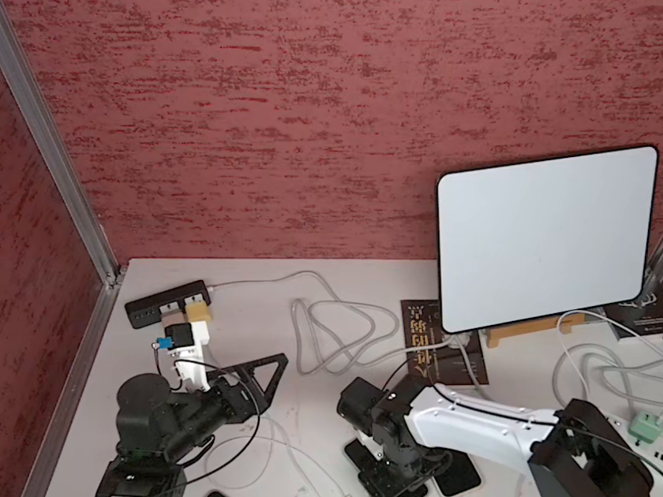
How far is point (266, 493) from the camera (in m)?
0.918
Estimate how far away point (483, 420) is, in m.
0.603
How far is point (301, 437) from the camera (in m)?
0.978
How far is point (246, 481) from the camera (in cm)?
92.3
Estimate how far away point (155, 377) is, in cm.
64.6
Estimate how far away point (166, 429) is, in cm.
64.4
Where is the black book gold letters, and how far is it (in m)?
(457, 361), 1.069 m
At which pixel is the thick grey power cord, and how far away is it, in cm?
(301, 355), 109.4 cm
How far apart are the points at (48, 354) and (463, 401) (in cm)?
79.5
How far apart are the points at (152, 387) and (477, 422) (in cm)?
35.8
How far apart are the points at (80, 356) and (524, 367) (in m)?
0.875
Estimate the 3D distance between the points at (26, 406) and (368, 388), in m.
0.613
